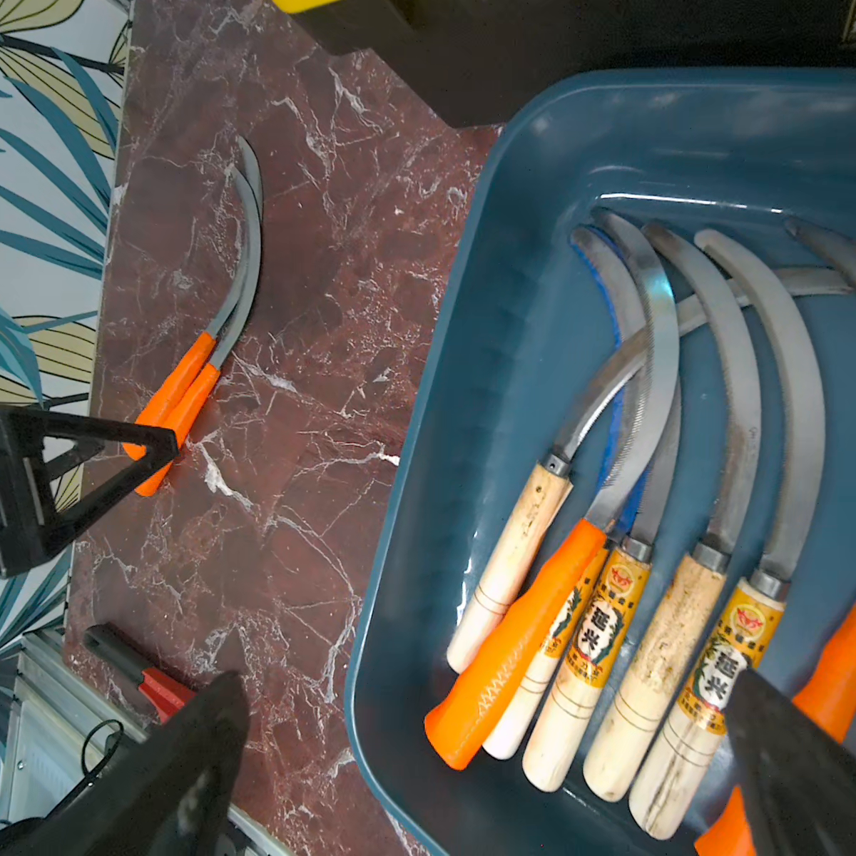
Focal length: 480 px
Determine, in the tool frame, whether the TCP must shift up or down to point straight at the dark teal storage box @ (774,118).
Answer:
Move up.
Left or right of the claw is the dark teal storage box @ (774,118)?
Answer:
Hmm, right.
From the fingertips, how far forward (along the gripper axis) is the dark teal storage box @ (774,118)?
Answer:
It's 15.8 cm.
